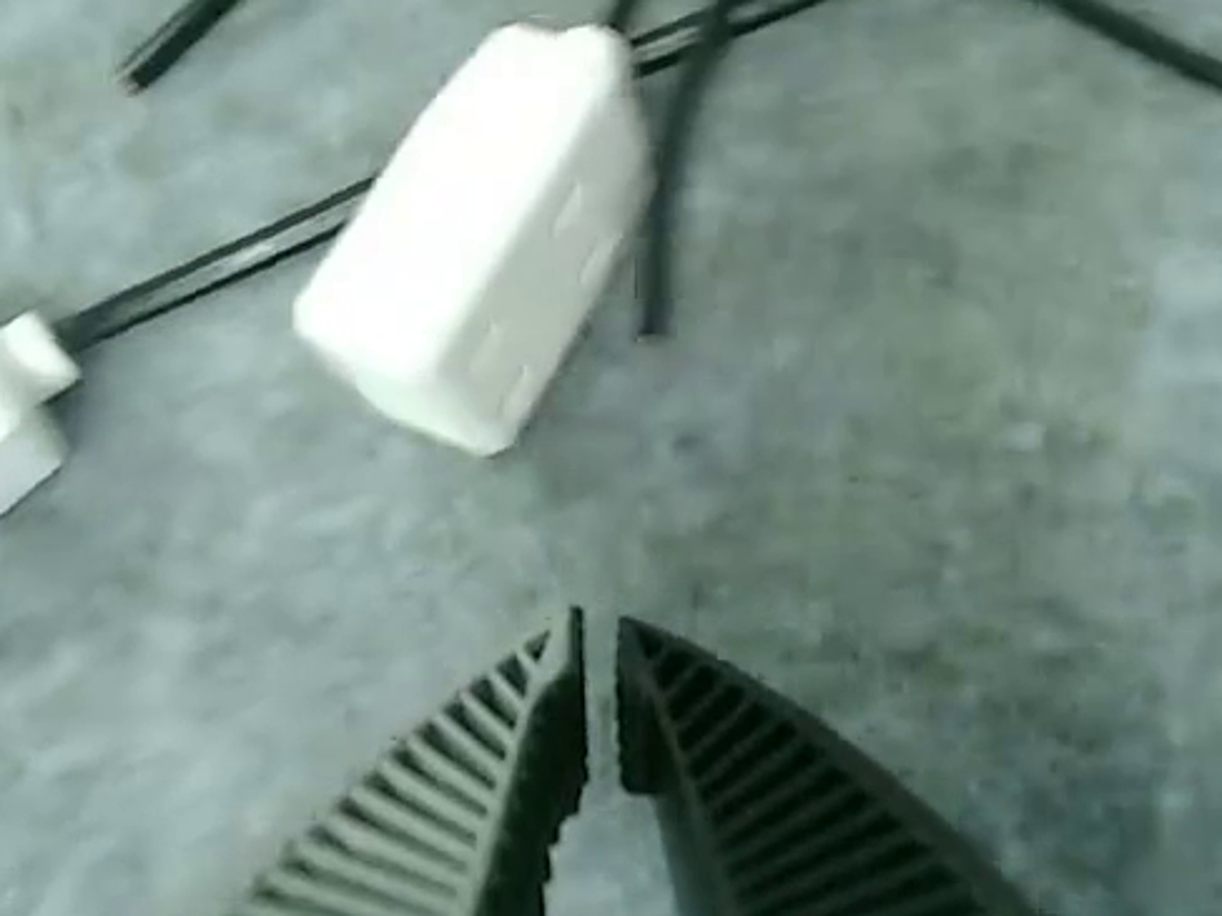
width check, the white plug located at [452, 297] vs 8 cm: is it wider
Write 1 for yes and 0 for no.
0

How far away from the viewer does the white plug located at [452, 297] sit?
13.2 cm

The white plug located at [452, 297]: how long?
5.7 cm

